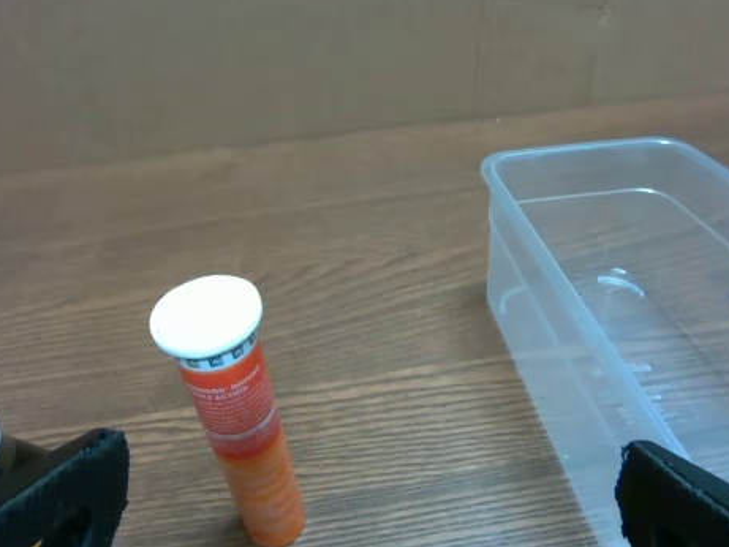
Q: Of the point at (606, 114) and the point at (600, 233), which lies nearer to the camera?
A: The point at (600, 233).
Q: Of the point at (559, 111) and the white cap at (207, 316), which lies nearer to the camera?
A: The white cap at (207, 316).
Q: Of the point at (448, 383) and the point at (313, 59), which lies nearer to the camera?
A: The point at (448, 383).
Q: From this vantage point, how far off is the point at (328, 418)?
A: 28.6 centimeters.
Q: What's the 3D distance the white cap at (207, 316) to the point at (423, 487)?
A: 15.2 centimeters.
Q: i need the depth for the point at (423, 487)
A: 25.0 centimeters.
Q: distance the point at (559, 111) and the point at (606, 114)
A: 5.4 centimeters.
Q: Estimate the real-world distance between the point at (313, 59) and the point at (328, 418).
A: 40.8 centimeters.
